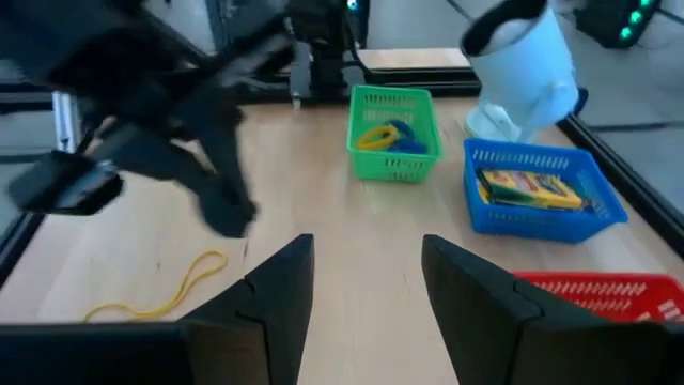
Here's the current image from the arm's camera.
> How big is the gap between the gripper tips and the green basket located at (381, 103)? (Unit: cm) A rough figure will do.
44 cm
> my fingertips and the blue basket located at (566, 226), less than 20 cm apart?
no
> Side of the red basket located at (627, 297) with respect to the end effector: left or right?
right
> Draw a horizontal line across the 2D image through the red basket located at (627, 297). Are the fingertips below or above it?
above
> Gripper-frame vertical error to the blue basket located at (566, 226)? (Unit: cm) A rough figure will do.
down: 11 cm
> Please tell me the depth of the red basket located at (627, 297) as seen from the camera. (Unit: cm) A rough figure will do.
32 cm
